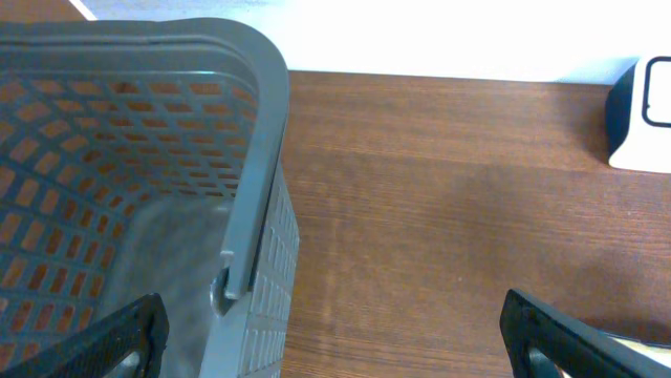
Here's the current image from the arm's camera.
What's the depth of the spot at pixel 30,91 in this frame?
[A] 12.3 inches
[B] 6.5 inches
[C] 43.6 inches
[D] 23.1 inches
A

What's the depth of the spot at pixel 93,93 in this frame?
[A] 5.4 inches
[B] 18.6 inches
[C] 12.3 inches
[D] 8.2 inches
C

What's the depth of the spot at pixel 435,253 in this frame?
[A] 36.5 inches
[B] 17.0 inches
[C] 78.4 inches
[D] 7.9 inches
B

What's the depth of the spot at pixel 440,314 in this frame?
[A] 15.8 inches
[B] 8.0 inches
A

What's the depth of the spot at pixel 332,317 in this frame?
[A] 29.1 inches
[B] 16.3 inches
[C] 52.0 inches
B

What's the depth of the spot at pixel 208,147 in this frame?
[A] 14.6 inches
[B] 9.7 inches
A

